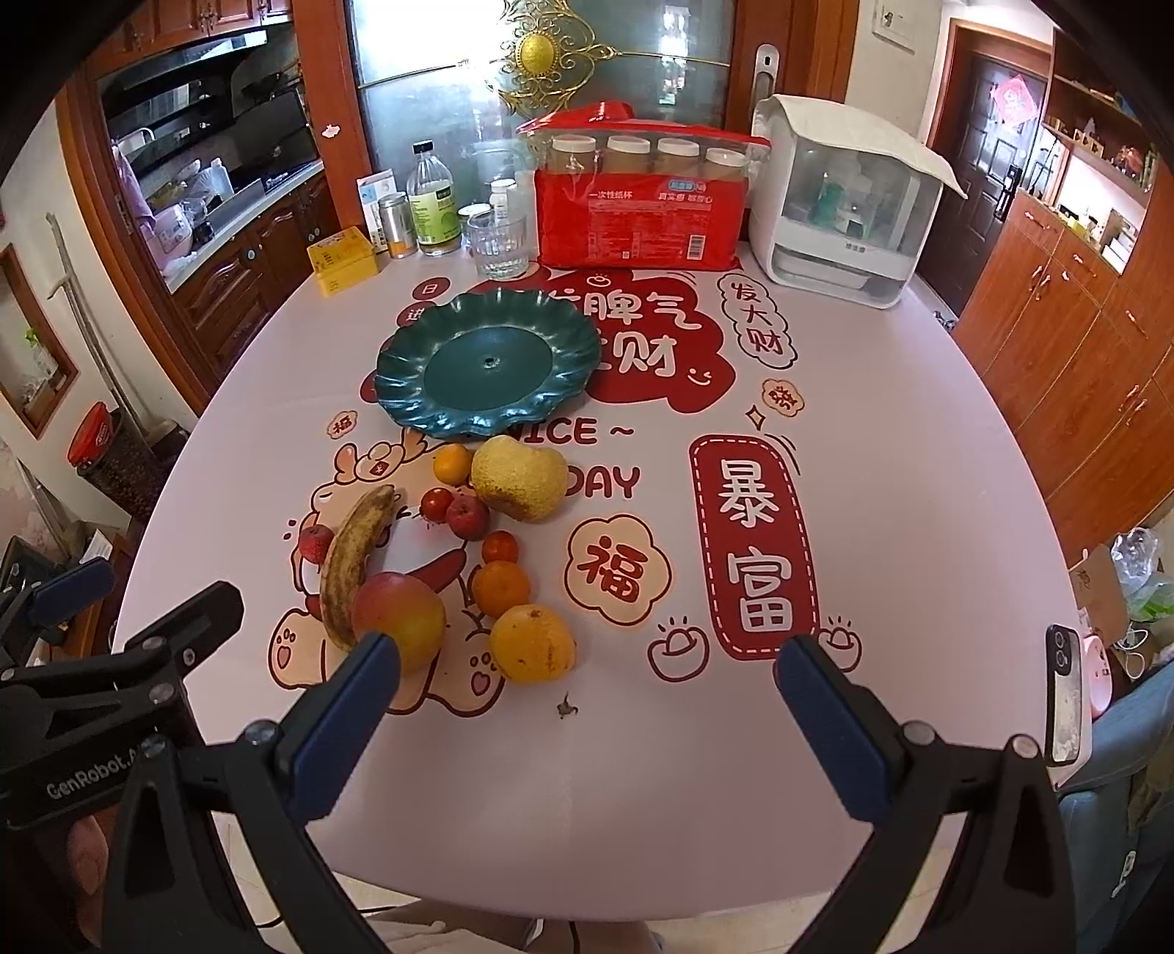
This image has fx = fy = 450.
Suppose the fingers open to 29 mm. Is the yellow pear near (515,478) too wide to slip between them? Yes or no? Yes
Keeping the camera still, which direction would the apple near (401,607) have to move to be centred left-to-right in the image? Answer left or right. right
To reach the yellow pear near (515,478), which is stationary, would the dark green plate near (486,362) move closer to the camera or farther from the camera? closer
